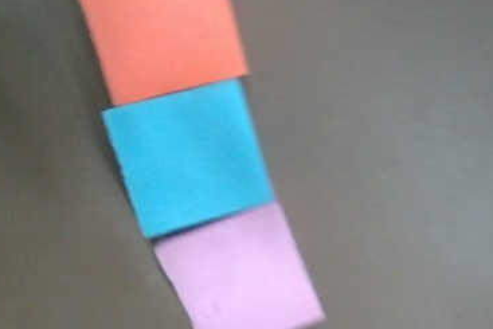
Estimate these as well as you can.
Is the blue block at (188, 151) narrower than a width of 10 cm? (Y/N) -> Y
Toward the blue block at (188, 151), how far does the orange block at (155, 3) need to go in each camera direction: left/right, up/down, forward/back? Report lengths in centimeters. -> 1.2 cm to the right, 6.1 cm down, 1.1 cm forward
